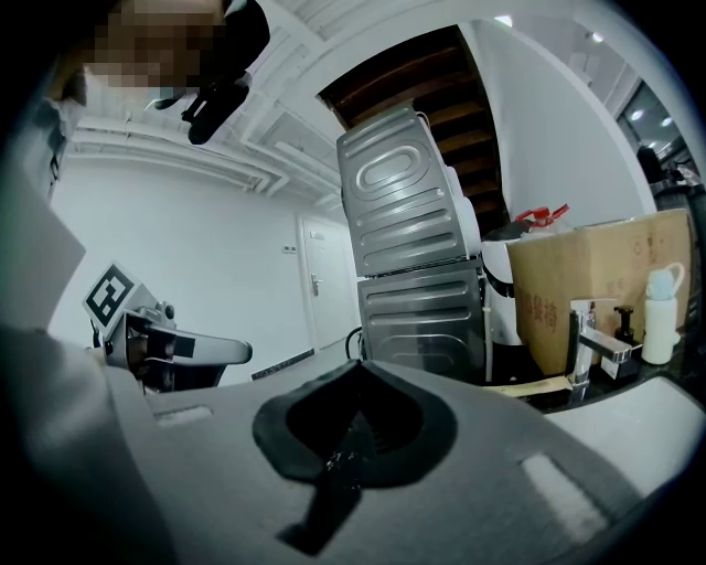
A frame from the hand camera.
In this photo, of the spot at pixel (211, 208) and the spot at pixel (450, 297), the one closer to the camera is the spot at pixel (450, 297).
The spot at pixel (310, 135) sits 1524 mm from the camera.
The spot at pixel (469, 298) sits 527 mm from the camera.
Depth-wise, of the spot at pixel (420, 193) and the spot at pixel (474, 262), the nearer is the spot at pixel (474, 262).
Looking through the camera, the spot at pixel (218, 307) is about 1396 mm away.
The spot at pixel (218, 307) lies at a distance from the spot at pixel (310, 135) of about 2123 mm.
